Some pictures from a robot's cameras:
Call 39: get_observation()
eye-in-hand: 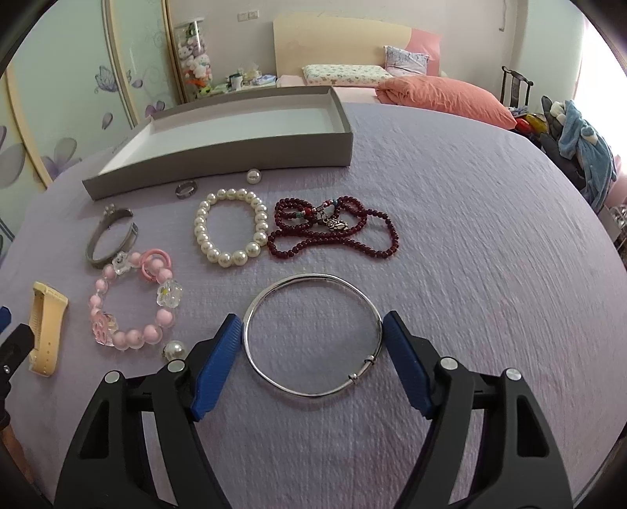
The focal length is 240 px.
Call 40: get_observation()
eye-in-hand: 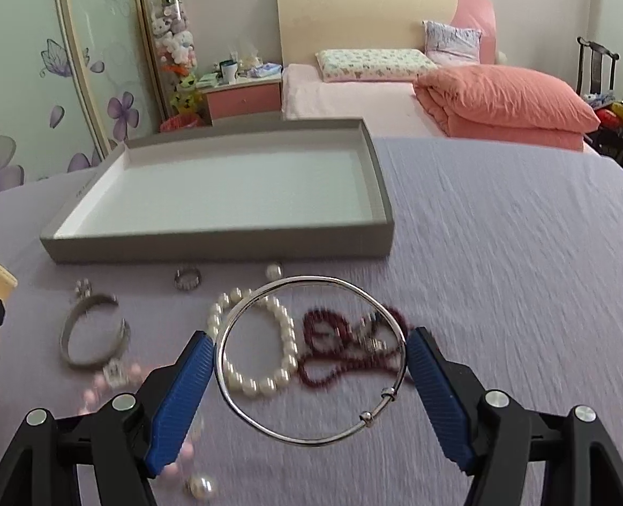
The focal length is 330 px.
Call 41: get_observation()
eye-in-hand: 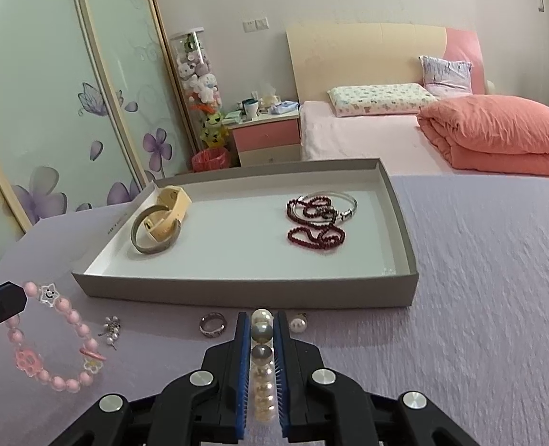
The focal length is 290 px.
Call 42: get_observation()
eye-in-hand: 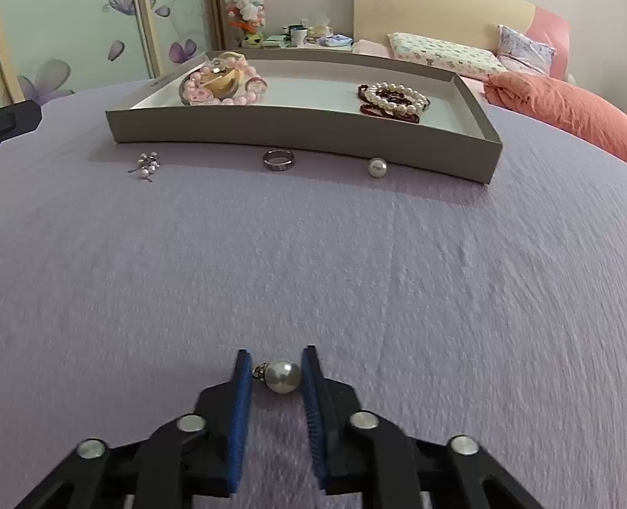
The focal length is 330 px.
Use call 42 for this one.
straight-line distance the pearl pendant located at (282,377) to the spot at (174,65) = 1818 mm
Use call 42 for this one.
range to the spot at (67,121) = 332 mm
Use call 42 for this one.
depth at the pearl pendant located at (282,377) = 115 mm
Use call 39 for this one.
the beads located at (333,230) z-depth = 162 mm
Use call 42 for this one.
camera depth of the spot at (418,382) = 123 mm
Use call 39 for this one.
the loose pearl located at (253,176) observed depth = 195 mm
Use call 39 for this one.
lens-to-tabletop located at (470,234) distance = 161 mm
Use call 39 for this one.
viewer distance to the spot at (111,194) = 210 mm
